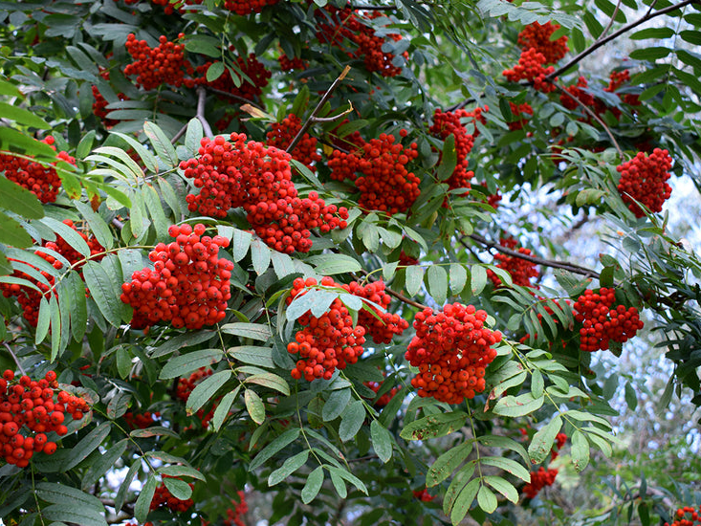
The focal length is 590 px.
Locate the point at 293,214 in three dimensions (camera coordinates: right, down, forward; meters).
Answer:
(-0.23, -0.19, 2.36)

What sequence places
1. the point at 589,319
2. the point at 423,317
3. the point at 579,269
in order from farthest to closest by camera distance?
1. the point at 579,269
2. the point at 589,319
3. the point at 423,317

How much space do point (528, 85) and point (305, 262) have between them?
278 cm

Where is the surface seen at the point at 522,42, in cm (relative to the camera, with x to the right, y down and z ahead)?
(138, -177, 479)

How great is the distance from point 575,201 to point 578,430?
2152 millimetres

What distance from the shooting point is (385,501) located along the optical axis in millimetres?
3788

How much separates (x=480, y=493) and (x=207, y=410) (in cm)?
143

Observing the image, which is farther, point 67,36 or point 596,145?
point 596,145

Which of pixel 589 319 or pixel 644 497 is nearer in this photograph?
pixel 589 319

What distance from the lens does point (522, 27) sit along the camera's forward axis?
16.4 ft

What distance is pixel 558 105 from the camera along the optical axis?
13.4 feet

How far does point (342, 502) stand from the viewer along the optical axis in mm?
5594

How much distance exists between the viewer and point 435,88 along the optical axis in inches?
272

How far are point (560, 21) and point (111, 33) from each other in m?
2.50

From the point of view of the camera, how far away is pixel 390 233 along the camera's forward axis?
8.83 ft

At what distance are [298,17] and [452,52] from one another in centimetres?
313

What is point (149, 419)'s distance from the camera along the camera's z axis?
3.49m

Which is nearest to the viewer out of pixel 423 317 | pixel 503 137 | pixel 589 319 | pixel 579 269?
pixel 423 317

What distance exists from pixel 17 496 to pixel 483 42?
5081 millimetres

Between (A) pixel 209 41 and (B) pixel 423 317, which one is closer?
(B) pixel 423 317

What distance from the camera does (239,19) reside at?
133 inches

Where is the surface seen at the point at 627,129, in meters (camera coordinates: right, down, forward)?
(2.01, -0.97, 4.33)

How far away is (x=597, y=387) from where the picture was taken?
11.0 ft
